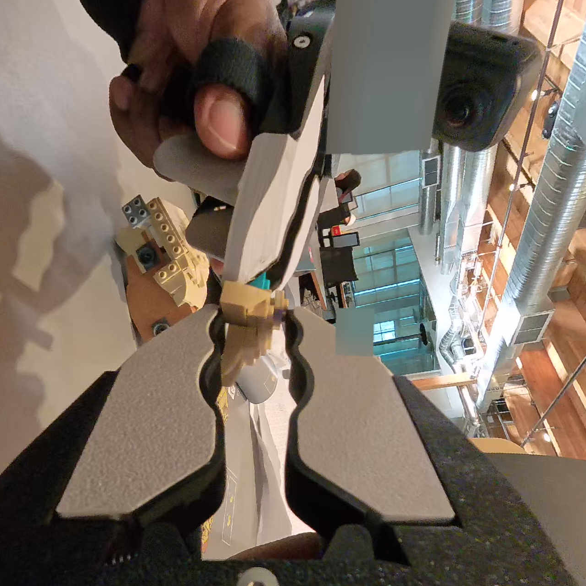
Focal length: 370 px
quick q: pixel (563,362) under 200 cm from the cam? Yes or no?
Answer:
No
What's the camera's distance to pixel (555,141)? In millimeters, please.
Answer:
Around 3161 mm
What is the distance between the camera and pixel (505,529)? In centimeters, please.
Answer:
Around 6.1 cm
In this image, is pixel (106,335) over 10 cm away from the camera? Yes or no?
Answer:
Yes
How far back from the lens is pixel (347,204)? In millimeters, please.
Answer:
Around 5151 mm
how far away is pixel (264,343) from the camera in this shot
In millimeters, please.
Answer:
Around 135 mm
